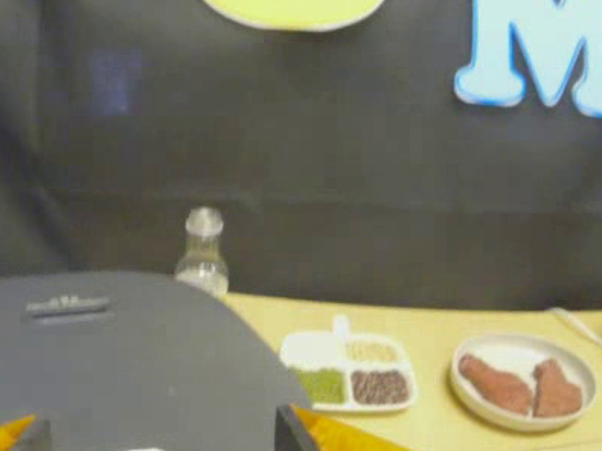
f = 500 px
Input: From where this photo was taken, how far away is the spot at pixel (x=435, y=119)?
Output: Around 71.8 cm
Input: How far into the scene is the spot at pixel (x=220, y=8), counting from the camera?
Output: Around 63.2 cm
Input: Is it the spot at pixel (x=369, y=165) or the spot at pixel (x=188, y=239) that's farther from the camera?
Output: The spot at pixel (x=369, y=165)
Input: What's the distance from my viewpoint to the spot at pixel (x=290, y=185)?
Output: Around 74.2 cm
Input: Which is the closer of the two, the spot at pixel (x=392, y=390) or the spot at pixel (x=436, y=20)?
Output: The spot at pixel (x=392, y=390)
